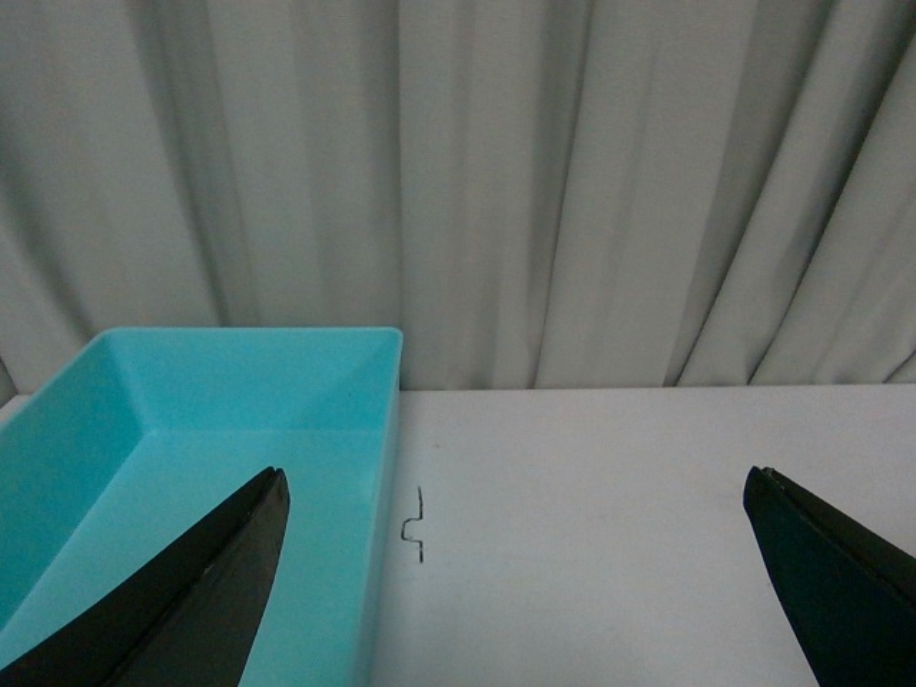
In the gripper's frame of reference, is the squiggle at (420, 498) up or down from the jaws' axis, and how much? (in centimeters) 24.6 cm down.
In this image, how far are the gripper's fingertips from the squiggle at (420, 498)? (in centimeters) 34.8 cm.
